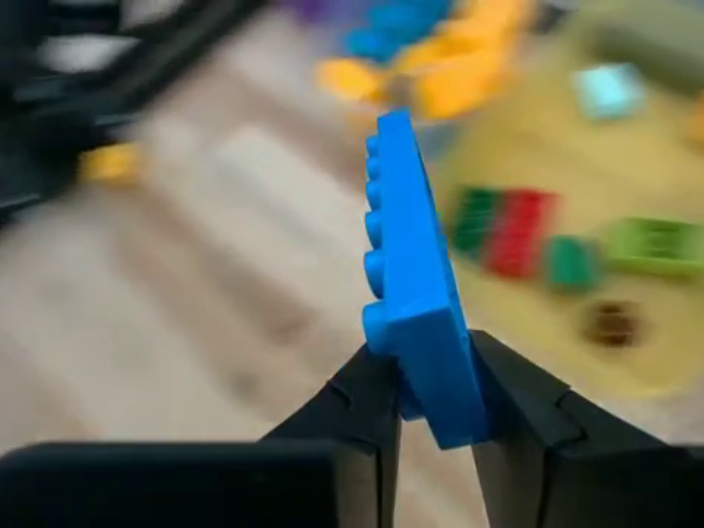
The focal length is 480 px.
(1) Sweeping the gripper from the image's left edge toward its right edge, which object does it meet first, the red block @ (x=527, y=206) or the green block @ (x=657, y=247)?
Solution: the red block
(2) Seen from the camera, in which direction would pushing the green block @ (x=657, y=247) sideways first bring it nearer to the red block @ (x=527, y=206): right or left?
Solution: left
